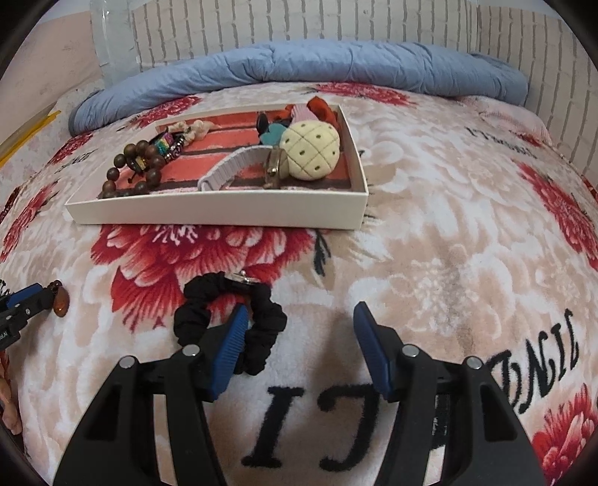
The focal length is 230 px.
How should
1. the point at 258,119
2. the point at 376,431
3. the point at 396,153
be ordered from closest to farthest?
the point at 376,431 → the point at 258,119 → the point at 396,153

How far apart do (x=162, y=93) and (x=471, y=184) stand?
0.895m

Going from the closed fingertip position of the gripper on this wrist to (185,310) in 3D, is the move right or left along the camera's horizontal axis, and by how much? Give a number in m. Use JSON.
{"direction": "left", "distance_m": 0.066}

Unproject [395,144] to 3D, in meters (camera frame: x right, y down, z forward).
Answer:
(0.123, -0.130, 0.259)

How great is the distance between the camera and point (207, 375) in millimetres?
67

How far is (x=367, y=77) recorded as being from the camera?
553 millimetres

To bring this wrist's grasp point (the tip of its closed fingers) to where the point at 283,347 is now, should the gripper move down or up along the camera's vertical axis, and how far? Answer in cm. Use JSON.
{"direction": "down", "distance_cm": 2.0}

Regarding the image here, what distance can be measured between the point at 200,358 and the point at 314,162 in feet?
0.564

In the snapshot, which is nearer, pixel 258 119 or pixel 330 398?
pixel 330 398

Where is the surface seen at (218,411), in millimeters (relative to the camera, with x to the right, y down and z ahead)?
(-42, 86, 91)

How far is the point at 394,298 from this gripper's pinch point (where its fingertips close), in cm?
6.0

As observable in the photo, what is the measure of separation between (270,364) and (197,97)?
0.770 meters

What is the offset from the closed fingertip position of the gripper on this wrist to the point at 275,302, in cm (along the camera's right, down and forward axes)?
(-1.6, -0.1, 0.9)

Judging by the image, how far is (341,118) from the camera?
0.271 metres

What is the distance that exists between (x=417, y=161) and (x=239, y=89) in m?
0.574

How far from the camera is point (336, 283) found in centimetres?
14.7

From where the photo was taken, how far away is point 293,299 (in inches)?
5.52

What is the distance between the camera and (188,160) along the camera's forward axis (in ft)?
0.837

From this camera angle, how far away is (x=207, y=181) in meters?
0.179

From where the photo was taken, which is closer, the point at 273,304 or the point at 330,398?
the point at 330,398

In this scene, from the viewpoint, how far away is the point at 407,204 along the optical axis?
189 mm

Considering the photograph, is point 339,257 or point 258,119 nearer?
point 339,257

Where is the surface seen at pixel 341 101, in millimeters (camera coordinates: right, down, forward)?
(84, -288, 392)

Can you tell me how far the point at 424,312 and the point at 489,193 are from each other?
0.193 metres

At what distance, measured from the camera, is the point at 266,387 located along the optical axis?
10.3 cm

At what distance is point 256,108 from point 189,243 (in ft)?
0.838

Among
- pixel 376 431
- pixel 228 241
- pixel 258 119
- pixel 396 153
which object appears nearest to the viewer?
pixel 376 431
